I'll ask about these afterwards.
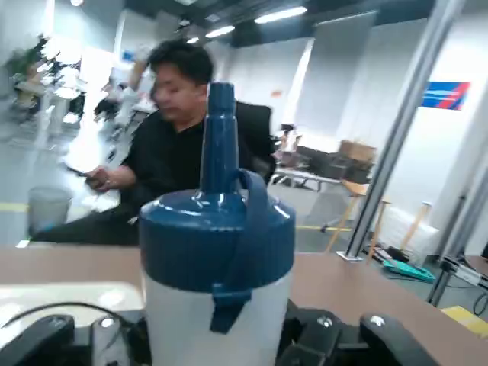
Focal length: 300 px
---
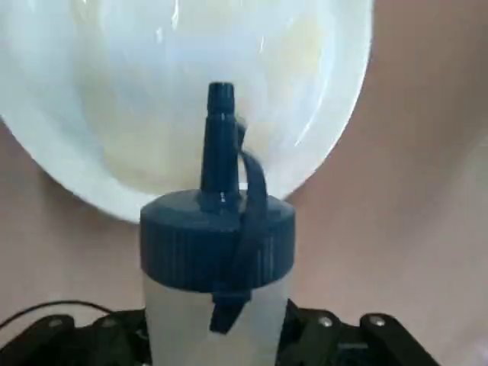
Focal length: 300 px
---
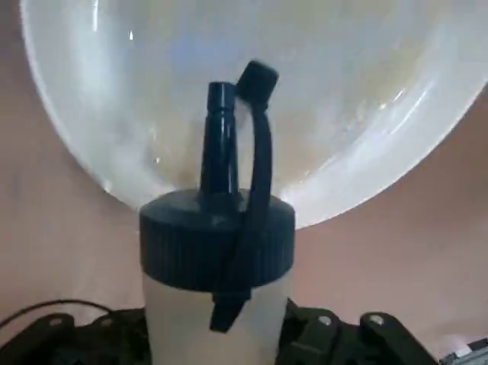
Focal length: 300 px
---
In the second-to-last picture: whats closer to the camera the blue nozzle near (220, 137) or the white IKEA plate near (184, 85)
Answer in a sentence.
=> The blue nozzle is the nearer one.
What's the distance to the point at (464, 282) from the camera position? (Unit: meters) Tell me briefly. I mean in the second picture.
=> About 0.4 meters from the camera.
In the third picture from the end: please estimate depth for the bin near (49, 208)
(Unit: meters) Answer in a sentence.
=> That's 2.0 meters.
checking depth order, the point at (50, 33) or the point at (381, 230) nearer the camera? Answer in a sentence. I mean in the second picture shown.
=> That's the point at (50, 33).
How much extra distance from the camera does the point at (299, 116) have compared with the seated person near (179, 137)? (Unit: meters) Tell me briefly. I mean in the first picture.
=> by 5.2 meters
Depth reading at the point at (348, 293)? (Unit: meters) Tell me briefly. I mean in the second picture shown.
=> 0.3 meters, roughly.
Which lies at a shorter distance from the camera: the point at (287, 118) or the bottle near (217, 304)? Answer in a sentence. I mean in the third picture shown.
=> It's the bottle near (217, 304).
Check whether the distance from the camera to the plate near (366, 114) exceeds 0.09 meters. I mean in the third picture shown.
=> yes
